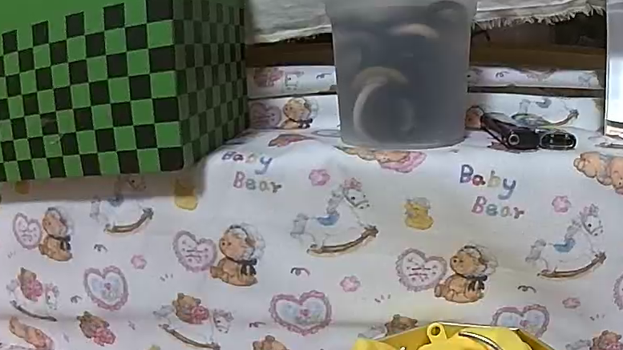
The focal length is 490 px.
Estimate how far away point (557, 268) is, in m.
0.26
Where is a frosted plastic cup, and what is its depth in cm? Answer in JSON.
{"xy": [402, 18], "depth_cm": 24.9}
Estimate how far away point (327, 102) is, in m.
0.36
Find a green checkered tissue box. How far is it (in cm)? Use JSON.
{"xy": [99, 58], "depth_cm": 21.8}
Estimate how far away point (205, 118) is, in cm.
26.8
